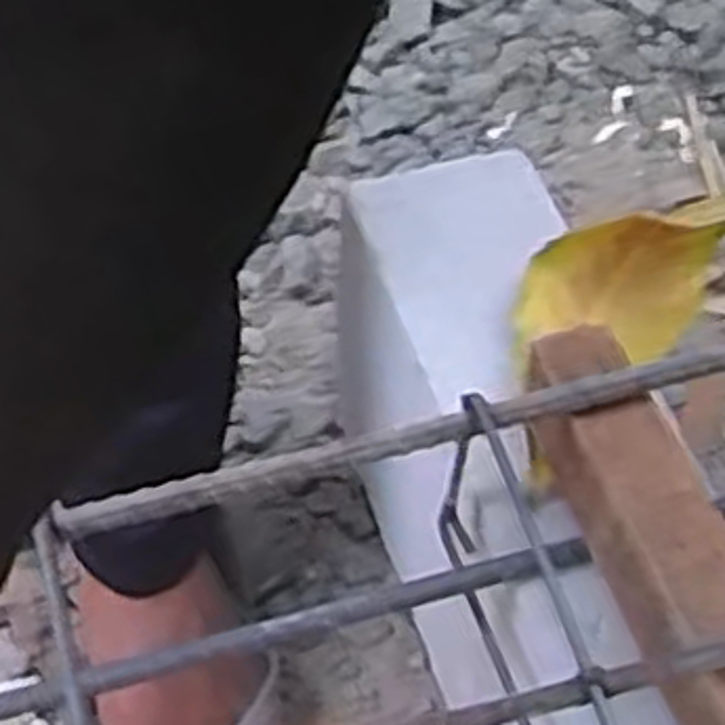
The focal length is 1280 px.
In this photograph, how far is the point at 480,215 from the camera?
616 mm

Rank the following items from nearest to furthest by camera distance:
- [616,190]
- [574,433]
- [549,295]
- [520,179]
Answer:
[574,433], [549,295], [520,179], [616,190]

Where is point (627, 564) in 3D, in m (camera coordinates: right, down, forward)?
(0.096, 0.073, 0.456)

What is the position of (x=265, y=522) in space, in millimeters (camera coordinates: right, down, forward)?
(-57, 95, 754)

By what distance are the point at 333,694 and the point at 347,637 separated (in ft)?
0.11

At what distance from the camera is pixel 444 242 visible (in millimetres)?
606

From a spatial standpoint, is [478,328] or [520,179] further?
[520,179]

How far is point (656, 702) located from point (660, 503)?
73mm

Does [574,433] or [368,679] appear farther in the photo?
[368,679]

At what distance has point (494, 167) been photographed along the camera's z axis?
63.8 centimetres

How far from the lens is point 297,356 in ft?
2.71

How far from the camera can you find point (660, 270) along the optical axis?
59.9 cm

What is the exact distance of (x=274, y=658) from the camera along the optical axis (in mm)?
681

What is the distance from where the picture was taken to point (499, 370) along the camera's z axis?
557mm

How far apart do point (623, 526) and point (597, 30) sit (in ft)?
1.92

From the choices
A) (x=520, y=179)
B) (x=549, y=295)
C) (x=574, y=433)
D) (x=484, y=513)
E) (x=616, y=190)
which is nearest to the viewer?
(x=574, y=433)

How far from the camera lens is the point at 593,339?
490 mm

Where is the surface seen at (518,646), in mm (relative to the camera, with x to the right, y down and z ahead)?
(62, 114, 505)

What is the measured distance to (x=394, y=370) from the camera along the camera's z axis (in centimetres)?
60.8

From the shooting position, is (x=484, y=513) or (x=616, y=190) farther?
(x=616, y=190)

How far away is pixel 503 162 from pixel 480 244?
0.199 feet

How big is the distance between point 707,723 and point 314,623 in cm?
15.0

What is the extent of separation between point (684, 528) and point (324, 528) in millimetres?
337
